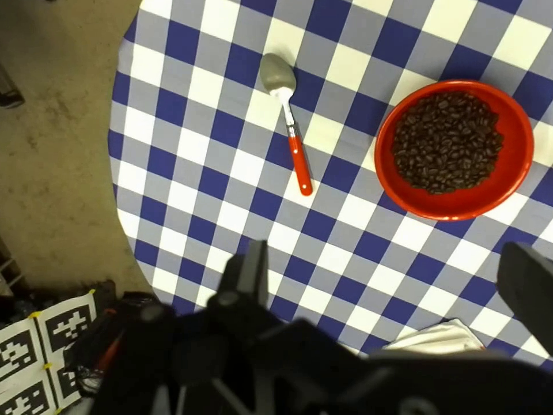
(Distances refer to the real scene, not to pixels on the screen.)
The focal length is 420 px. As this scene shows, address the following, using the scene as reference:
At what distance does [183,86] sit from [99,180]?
123.9 cm

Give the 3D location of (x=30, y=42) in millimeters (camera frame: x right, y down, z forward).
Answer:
(-817, -549, 1461)

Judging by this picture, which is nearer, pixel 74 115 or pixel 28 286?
pixel 74 115

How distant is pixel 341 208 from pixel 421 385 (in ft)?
1.660

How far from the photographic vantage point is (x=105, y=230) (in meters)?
1.786

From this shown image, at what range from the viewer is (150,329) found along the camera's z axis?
0.330 feet

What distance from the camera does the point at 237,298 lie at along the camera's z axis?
11.3 centimetres

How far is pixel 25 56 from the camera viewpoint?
4.903ft

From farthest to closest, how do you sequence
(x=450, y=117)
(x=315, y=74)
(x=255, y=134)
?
(x=255, y=134), (x=315, y=74), (x=450, y=117)

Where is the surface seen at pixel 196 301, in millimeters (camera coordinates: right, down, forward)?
(-139, 164, 745)

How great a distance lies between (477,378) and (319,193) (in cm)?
49.6

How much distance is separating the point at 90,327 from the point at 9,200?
0.637 m

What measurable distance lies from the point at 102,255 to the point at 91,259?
7.1 cm

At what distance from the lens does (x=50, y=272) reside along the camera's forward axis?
201.0 cm

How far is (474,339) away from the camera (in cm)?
61.4

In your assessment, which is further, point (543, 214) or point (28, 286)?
point (28, 286)

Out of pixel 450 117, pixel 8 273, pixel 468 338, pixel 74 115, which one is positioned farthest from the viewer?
pixel 8 273

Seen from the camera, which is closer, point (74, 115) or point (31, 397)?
point (74, 115)

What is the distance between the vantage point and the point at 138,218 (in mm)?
691

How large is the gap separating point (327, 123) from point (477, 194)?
0.199 metres

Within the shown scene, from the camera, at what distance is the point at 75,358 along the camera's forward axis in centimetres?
177.6

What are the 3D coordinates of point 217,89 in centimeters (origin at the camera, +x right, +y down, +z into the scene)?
(-7.5, -15.3, 55.0)

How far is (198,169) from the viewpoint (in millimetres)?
616
